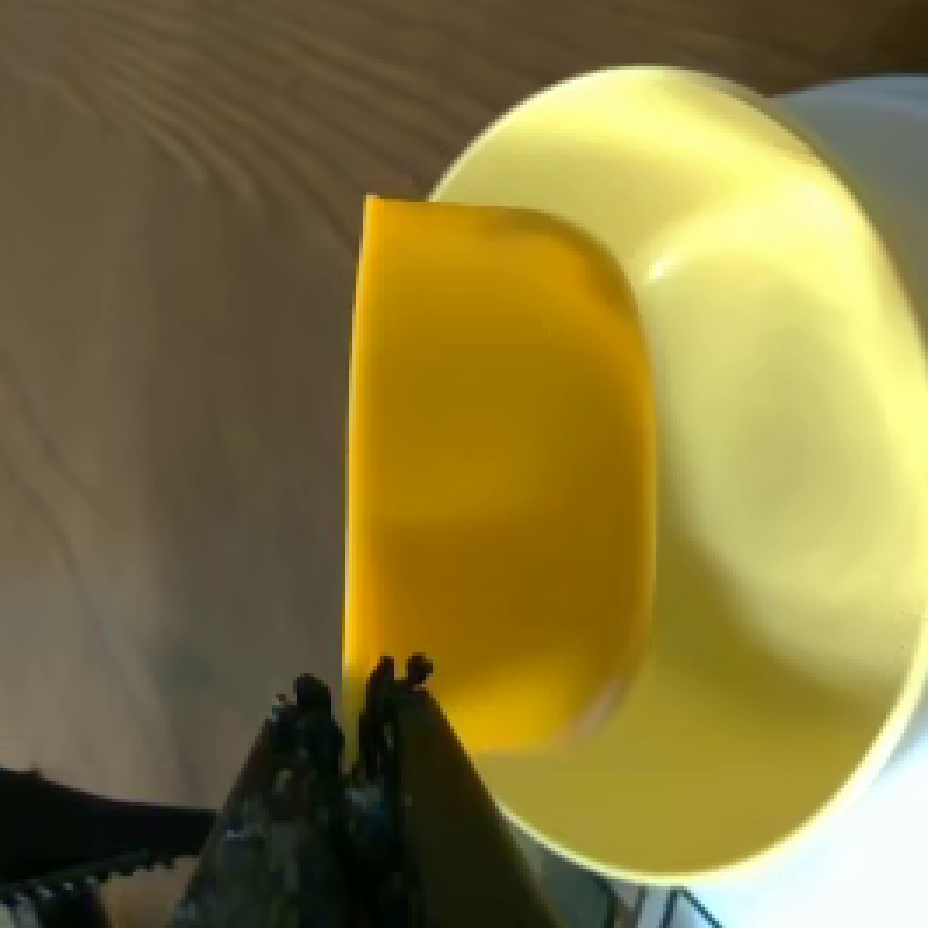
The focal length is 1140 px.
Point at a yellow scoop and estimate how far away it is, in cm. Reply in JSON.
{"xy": [504, 385], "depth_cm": 11.1}
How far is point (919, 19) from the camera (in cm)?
21.6
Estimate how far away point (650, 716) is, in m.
0.19
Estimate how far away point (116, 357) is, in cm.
59.0
